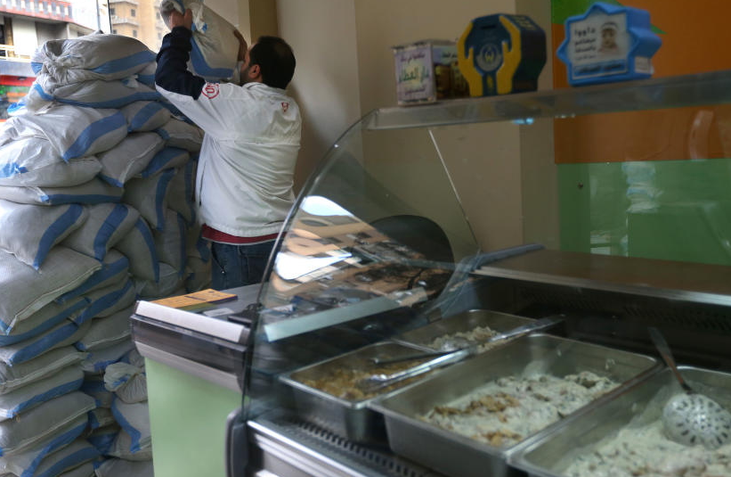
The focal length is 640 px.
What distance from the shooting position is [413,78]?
4.11 ft

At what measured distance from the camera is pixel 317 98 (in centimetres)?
315

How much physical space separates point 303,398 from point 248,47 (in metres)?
2.28

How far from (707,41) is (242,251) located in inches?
72.1

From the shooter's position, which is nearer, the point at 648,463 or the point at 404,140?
the point at 648,463

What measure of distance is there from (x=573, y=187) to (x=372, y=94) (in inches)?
63.9

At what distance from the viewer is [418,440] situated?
952 mm

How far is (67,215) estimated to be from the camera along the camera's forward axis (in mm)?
2468

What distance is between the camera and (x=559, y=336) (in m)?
1.25

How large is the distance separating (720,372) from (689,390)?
0.20 feet

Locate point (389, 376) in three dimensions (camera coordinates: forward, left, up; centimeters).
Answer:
(114, -4, -24)

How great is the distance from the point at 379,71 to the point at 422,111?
1675 mm

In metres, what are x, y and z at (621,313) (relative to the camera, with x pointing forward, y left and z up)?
(1.24, -0.49, -0.14)

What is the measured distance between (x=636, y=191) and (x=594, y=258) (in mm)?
202

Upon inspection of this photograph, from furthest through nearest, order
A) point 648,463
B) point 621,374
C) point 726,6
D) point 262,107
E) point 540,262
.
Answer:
point 262,107 > point 726,6 > point 540,262 > point 621,374 > point 648,463

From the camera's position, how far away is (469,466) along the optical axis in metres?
0.89

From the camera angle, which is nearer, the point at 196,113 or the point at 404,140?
the point at 404,140

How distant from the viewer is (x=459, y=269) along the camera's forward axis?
1.50 meters

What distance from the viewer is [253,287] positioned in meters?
1.74

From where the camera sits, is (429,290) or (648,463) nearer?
(648,463)

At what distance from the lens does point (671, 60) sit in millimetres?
2074

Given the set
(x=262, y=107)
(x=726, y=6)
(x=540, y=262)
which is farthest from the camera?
(x=262, y=107)

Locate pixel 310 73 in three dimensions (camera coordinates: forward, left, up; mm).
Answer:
(3168, 275, 820)
